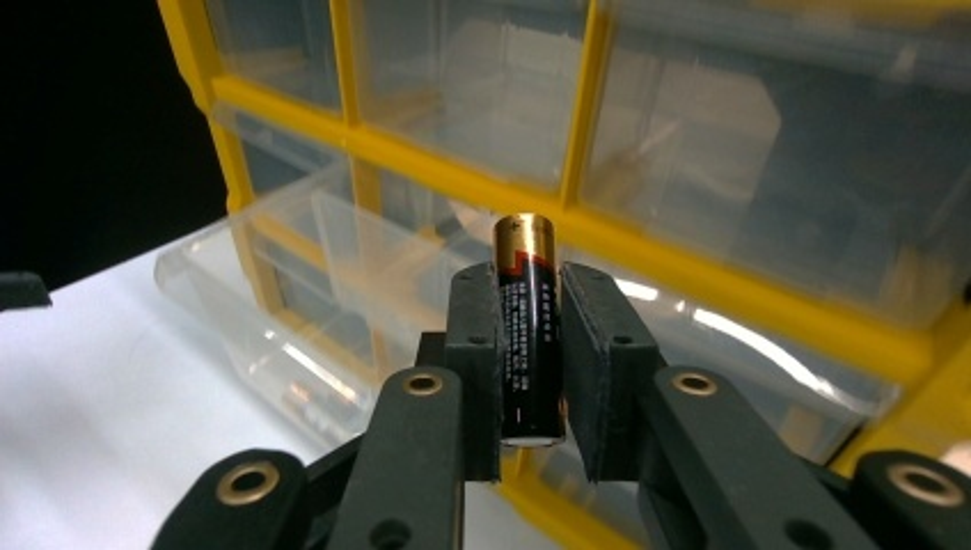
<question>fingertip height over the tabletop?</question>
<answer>23.7 centimeters</answer>
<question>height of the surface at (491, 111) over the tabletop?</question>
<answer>24.0 centimeters</answer>
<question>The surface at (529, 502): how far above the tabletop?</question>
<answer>2.2 centimeters</answer>
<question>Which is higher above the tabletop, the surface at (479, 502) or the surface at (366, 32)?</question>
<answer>The surface at (366, 32)</answer>
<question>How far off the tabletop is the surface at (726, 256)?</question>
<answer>21.5 centimeters</answer>
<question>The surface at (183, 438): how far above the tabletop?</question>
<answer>0.0 centimeters</answer>
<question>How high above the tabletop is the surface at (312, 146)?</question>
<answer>19.8 centimeters</answer>
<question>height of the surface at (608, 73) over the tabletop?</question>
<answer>26.4 centimeters</answer>
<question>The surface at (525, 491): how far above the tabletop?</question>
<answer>2.3 centimeters</answer>
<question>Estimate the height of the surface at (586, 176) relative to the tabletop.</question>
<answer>22.7 centimeters</answer>
